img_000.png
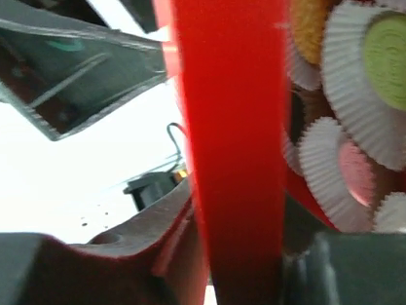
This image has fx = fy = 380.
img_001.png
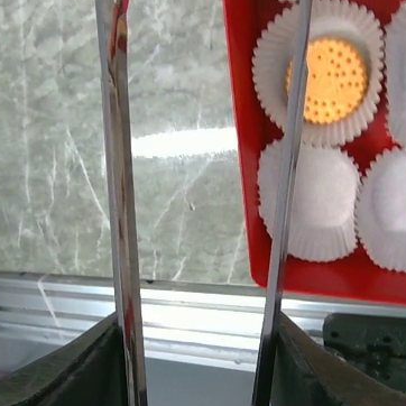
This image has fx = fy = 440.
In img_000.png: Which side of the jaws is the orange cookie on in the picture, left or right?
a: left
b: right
b
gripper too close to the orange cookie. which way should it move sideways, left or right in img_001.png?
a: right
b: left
b
